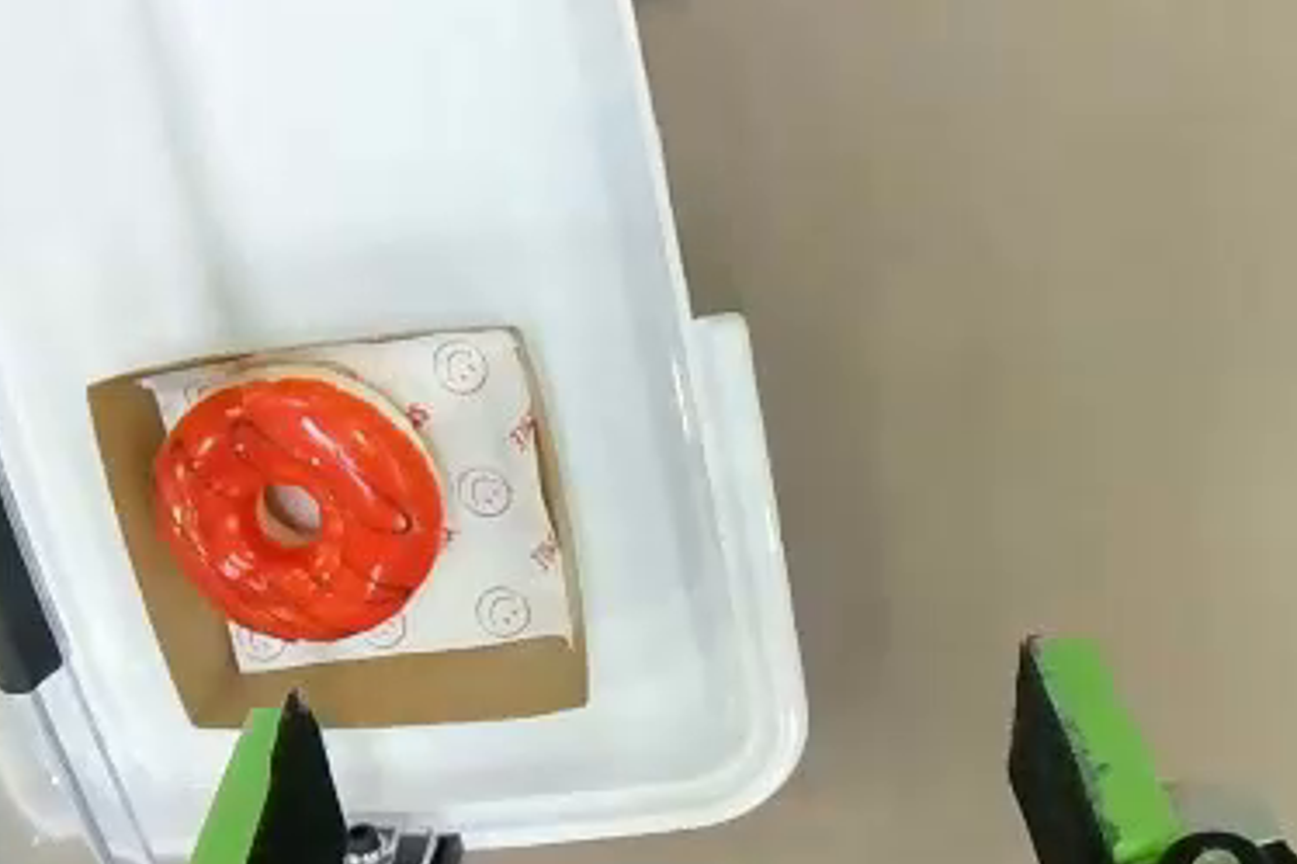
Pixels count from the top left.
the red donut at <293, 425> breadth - 9.0 cm.
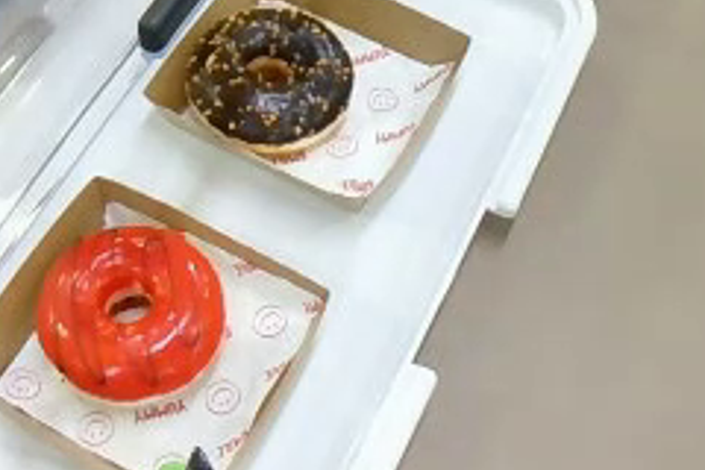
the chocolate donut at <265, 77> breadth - 9.3 cm.
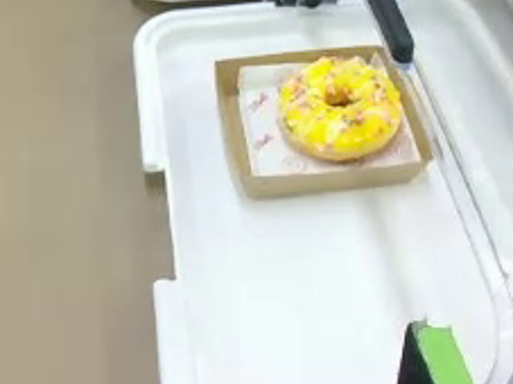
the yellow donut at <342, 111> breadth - 9.1 cm.
